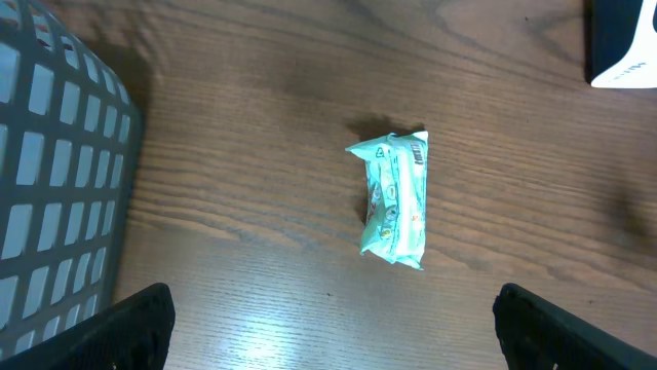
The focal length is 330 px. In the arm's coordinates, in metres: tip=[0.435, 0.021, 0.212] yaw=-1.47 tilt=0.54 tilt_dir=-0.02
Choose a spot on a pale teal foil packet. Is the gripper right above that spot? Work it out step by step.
Pale teal foil packet: pixel (393, 153)
Spot straight below the gripper: (311, 240)
Error right in the picture: about 0.067 m
Error up in the picture: about 0.078 m
Picture right, in the arm's axes = (cos(yaw), sin(yaw)) = (cos(-1.47), sin(-1.47)) = (0.101, -0.995)
Picture up, in the arm's axes = (-sin(yaw), cos(yaw)) = (0.995, 0.101)
Move = error right * picture right + error up * picture up = 0.067 * (0.101, -0.995) + 0.078 * (0.995, 0.101) = (0.084, -0.059) m
New position = tip + move = (0.435, 0.021) + (0.084, -0.059) = (0.519, -0.038) m
Length of the move = sqrt(0.084^2 + (-0.059)^2) = 0.103 m
Lined up (within 0.02 m)? 0.103 >= 0.02, so no
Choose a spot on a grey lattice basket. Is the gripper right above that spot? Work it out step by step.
Grey lattice basket: pixel (69, 116)
Spot straight below the gripper: (311, 240)
Error right in the picture: about -0.142 m
Error up in the picture: about 0.079 m
Picture right, in the arm's axes = (cos(yaw), sin(yaw)) = (cos(-1.47), sin(-1.47)) = (0.101, -0.995)
Picture up, in the arm's axes = (-sin(yaw), cos(yaw)) = (0.995, 0.101)
Move = error right * picture right + error up * picture up = -0.142 * (0.101, -0.995) + 0.079 * (0.995, 0.101) = (0.064, 0.149) m
New position = tip + move = (0.435, 0.021) + (0.064, 0.149) = (0.499, 0.170) m
Length of the move = sqrt(0.064^2 + 0.149^2) = 0.162 m
Lined up (within 0.02 m)? 0.162 >= 0.02, so no
